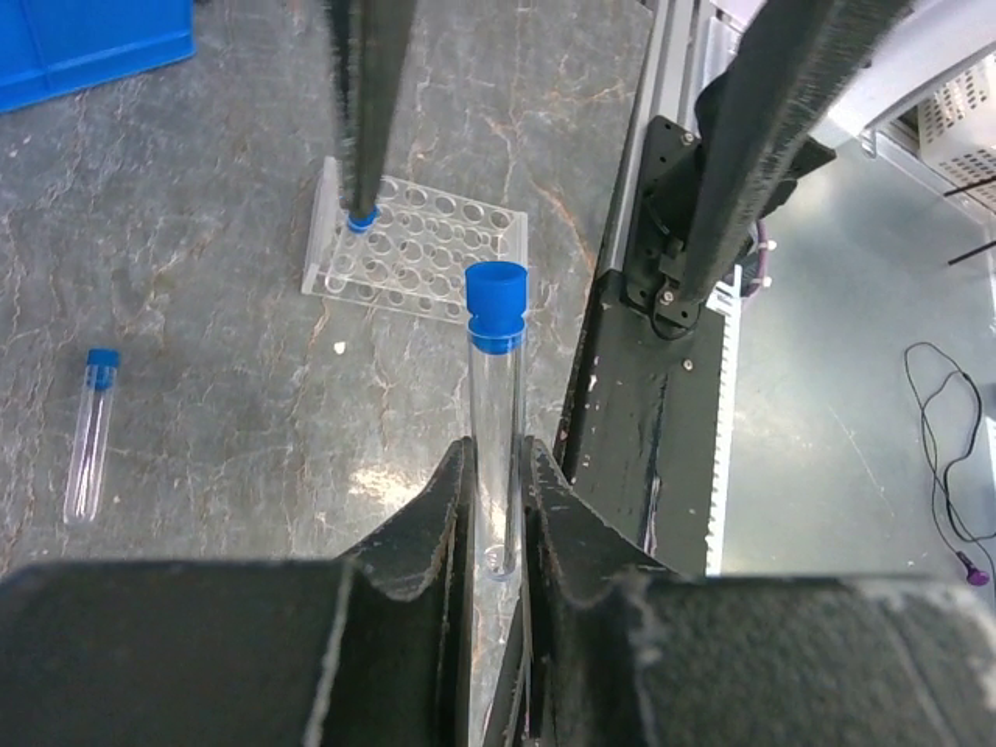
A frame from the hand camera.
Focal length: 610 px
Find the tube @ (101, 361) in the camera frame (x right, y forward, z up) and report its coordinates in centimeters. (-19.8, 29.5, 0.7)
